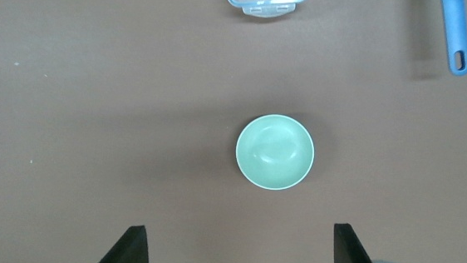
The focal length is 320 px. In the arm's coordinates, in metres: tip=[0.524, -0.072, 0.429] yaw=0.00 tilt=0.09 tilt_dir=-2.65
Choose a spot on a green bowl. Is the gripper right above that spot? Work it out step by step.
Green bowl: at (275, 145)
Spot straight below the gripper: (272, 108)
Error right in the image ≈ 0.006 m
Error up in the image ≈ -0.067 m
Image right, in the arm's axes = (cos(yaw), sin(yaw)) = (cos(0.00), sin(0.00)) = (1.000, 0.000)
Image up, in the arm's axes = (-sin(yaw), cos(yaw)) = (0.000, 1.000)
Move = error right * image right + error up * image up = 0.006 * (1.000, 0.000) + (-0.067) * (0.000, 1.000) = (0.006, -0.067) m
New position = tip + move = (0.524, -0.072) + (0.006, -0.067) = (0.530, -0.139) m
Distance to move = sqrt(0.006^2 + (-0.067)^2) = 0.067 m
Lined up (within 0.02 m)? 0.067 >= 0.02, so no
